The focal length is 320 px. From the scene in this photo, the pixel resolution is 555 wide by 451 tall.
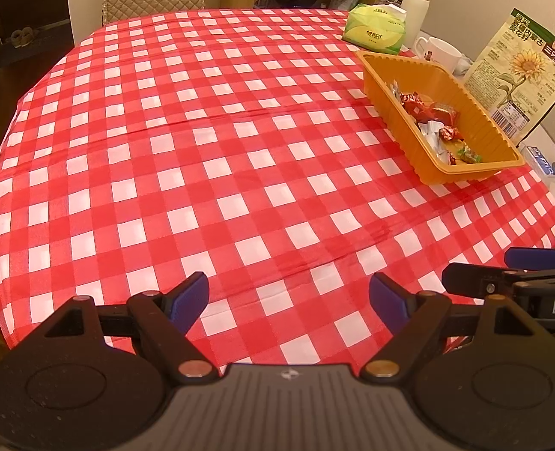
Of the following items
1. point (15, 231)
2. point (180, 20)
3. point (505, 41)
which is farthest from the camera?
point (180, 20)

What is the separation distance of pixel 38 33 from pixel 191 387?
332.1 cm

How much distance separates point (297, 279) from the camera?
301 millimetres

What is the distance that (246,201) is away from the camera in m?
0.344

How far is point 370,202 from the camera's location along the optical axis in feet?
1.219

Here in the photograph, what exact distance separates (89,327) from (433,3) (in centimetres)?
173.4

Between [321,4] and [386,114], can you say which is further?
[321,4]

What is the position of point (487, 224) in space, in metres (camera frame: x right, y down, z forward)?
(0.298, 0.004, 0.385)

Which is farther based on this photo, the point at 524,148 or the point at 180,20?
the point at 180,20

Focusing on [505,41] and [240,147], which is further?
[505,41]

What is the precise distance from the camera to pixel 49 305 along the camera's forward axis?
0.241m

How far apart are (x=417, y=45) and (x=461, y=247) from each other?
0.508 meters

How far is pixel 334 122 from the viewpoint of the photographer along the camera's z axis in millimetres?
441

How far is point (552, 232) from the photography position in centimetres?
40.4

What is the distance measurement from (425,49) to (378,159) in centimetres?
37.9

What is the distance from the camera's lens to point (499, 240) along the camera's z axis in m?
0.374

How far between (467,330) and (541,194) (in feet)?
1.871

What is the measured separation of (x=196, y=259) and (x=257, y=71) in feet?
1.159

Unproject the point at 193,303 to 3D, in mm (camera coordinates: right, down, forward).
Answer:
(-34, 32, 125)

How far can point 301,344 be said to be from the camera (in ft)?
0.885

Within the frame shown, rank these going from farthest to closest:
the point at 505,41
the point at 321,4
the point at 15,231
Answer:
the point at 321,4 > the point at 505,41 > the point at 15,231

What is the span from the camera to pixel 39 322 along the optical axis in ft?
0.752

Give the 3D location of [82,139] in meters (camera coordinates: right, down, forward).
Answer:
(-0.259, -0.108, 0.355)
